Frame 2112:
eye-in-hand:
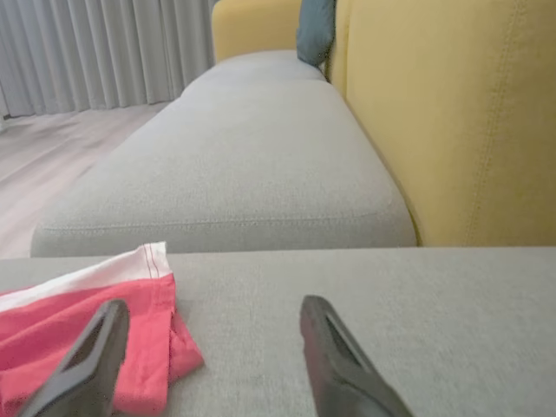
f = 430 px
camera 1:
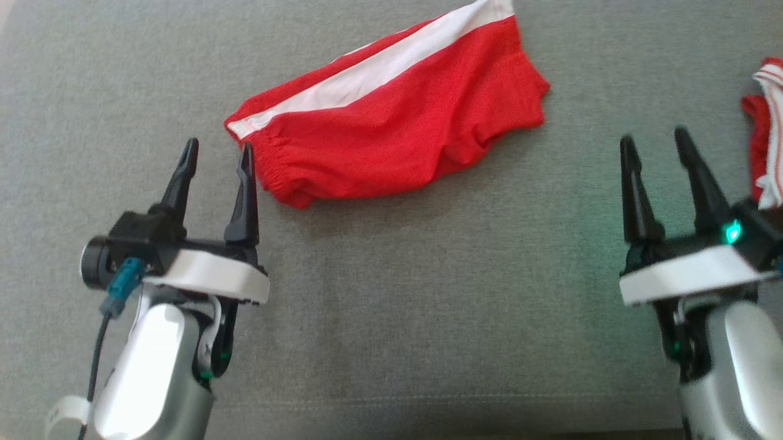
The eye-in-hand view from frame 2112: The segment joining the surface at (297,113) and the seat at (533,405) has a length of 86 cm.
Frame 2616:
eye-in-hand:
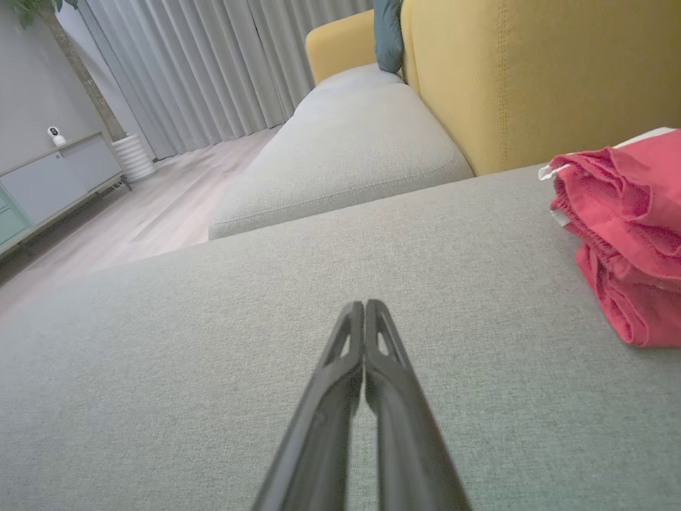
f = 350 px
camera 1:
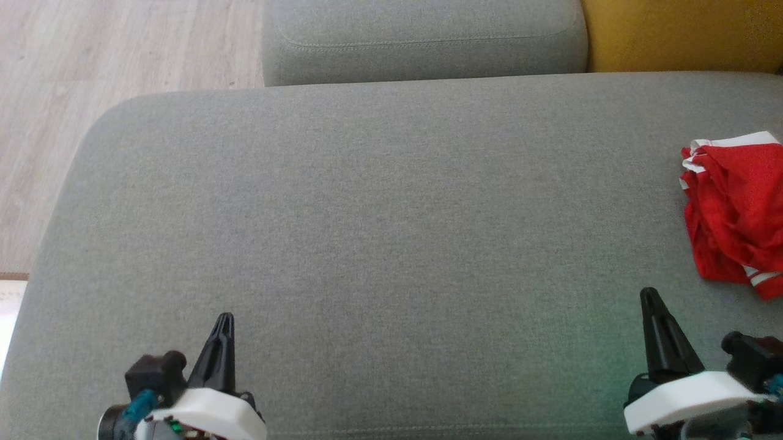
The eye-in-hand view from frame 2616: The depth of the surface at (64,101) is 302 cm.
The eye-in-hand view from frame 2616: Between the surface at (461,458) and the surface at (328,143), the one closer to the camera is the surface at (461,458).
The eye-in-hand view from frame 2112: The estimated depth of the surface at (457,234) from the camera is 54 cm.
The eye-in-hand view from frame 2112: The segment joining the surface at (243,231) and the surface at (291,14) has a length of 236 cm.
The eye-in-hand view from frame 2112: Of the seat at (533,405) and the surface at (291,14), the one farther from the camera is the surface at (291,14).
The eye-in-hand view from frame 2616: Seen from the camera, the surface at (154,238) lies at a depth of 184 cm.
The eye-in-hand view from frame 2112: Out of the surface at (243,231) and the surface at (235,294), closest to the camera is the surface at (235,294).
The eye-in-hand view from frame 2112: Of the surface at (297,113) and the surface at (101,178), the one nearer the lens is the surface at (101,178).
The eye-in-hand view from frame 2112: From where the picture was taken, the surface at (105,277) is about 29 cm away.
